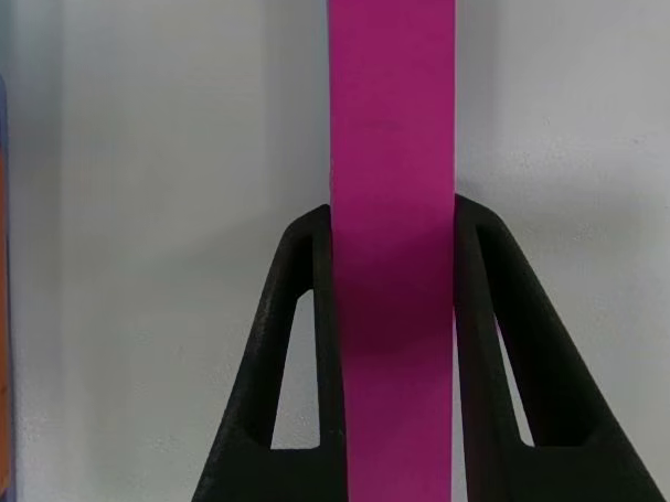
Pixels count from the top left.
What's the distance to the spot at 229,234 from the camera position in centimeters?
Approx. 12.8 centimeters
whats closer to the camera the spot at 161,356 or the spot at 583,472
The spot at 583,472
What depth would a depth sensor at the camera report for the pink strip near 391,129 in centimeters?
Approx. 11.4 centimeters
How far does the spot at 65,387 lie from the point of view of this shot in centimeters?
Approx. 12.9 centimeters
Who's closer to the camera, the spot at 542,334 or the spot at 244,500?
The spot at 244,500
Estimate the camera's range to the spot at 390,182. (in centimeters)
Approx. 11.5 centimeters
